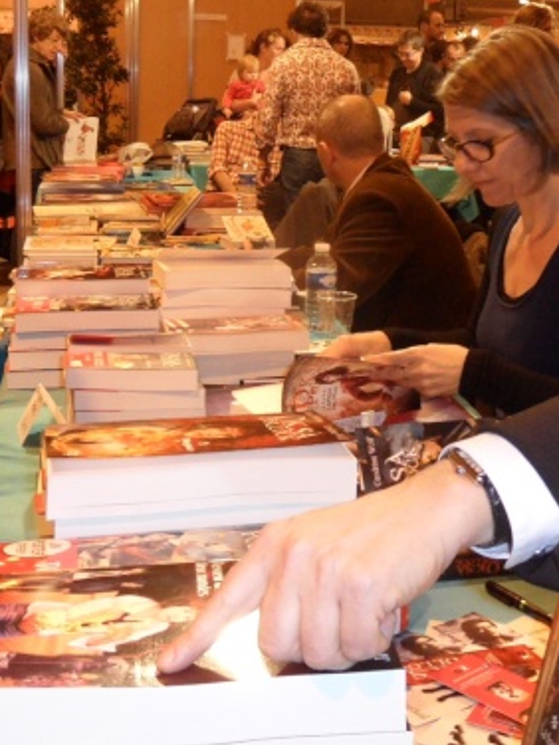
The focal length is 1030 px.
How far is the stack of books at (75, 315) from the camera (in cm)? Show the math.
Edges: (10, 332), (159, 328)
Actual span ~ 26.5 cm
Apparent span = sqrt((159 - 10)**2 + (332 - 328)**2) = 149 px
Distance = focal length * actual span / apparent span = 1030 * 26.5 / 149 = 183.2 cm
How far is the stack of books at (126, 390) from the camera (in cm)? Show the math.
Edges: (65, 385), (199, 378)
Actual span ~ 19.6 cm
Apparent span = sqrt((199 - 65)**2 + (385 - 378)**2) = 134 px
Distance = focal length * actual span / apparent span = 1030 * 19.6 / 134 = 150.7 cm
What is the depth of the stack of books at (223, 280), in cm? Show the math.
Edges: (155, 286), (294, 281)
Actual span ~ 27.6 cm
Apparent span = sqrt((294 - 155)**2 + (286 - 281)**2) = 139 px
Distance = focal length * actual span / apparent span = 1030 * 27.6 / 139 = 204.5 cm
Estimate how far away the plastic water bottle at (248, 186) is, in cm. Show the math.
Edges: (256, 154), (256, 211)
Actual span ~ 26.3 cm
Apparent span = 211 - 154 = 57 px
Distance = focal length * actual span / apparent span = 1030 * 26.3 / 57 = 475.2 cm
